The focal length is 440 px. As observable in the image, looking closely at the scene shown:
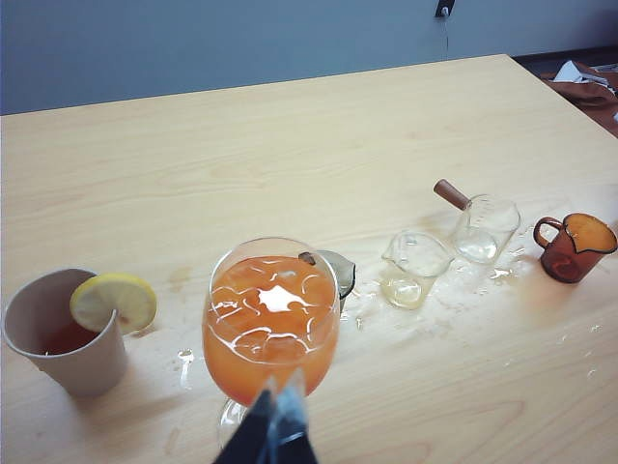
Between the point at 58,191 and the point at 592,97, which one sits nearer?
the point at 58,191

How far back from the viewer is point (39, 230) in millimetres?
474

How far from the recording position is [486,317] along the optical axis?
46.2cm

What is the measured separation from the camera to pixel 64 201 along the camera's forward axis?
50.4 centimetres

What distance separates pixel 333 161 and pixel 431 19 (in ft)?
5.897

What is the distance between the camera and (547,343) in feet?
1.471

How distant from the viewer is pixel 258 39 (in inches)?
68.17

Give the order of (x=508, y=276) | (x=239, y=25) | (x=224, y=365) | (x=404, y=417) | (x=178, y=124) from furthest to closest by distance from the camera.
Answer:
(x=239, y=25) → (x=178, y=124) → (x=508, y=276) → (x=404, y=417) → (x=224, y=365)

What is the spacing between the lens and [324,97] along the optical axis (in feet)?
2.338

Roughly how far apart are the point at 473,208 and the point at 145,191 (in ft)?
1.295

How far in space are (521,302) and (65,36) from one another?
1.606 metres

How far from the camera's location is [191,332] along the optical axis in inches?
16.33

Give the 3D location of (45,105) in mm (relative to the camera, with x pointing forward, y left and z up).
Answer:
(1592, 981, 460)

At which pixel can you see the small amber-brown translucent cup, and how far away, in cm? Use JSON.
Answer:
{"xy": [575, 247], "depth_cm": 47.3}

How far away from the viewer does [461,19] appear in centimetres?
216.0

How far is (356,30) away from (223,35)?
60.1 centimetres

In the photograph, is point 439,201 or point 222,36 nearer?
point 439,201

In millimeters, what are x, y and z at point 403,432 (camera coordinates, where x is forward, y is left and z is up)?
(375, -73, -170)
